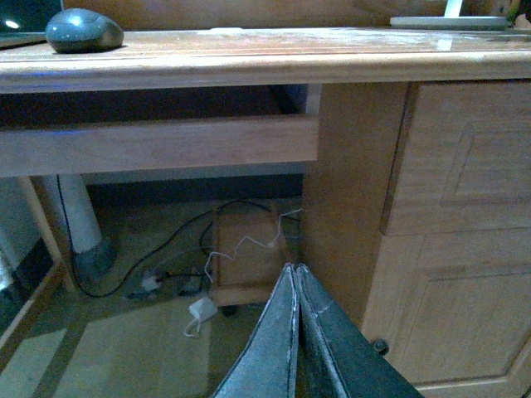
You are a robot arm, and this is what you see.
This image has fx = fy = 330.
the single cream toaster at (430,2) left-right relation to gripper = not in the image
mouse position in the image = (84,31)
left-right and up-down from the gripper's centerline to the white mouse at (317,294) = not in this picture
